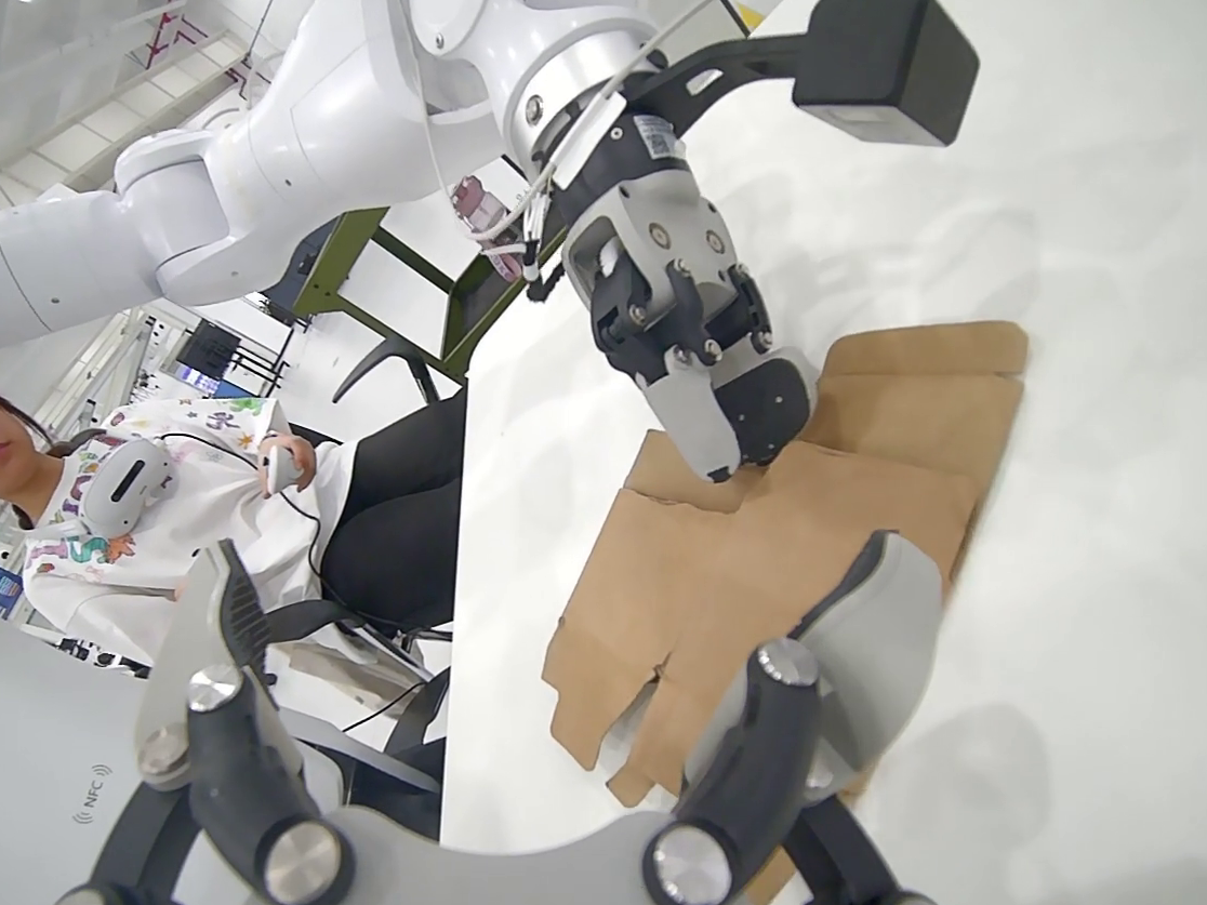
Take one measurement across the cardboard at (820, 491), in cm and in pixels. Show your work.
Real size ≈ 26.4 cm
Endpoints: (558, 693), (1025, 335)
Size in pixels = √((1025 − 558)² + (693 − 335)²) = 588 px
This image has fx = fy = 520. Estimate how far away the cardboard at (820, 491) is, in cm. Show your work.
Distance from the camera = focal length × real size / size in pixels = 520 × 26.4 / 588 = 23.3 cm
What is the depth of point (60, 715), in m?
0.333
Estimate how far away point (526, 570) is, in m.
0.381
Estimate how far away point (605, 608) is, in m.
0.281
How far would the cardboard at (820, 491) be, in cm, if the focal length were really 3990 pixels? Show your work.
Distance from the camera = focal length × real size / size in pixels = 3990 × 26.4 / 588 = 179.1 cm
